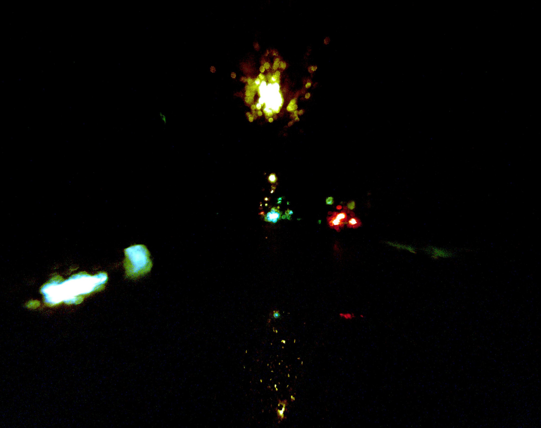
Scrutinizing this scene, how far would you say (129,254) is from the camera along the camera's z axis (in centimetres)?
389

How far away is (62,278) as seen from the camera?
7.86 ft

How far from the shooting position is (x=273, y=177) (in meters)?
37.8

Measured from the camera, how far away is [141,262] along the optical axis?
4044 millimetres

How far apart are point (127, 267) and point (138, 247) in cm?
51

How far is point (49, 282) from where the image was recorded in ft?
7.43

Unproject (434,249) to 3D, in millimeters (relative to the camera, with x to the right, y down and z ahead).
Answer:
(4583, 948, 5361)

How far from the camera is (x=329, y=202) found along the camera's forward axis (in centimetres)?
2478

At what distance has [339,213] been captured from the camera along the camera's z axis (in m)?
23.5

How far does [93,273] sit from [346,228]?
42.6 ft

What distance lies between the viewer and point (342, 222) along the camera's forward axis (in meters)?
13.4

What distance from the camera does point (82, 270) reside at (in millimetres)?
2798

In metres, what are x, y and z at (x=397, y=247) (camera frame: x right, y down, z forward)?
(4.30, 1.07, 6.51)

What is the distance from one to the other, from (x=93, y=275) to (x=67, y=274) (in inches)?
10.7

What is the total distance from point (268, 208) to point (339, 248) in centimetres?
3267

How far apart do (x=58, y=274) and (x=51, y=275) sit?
8 centimetres

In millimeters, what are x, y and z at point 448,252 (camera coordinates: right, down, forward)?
(4477, 918, 4809)

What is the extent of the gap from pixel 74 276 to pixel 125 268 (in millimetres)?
1574
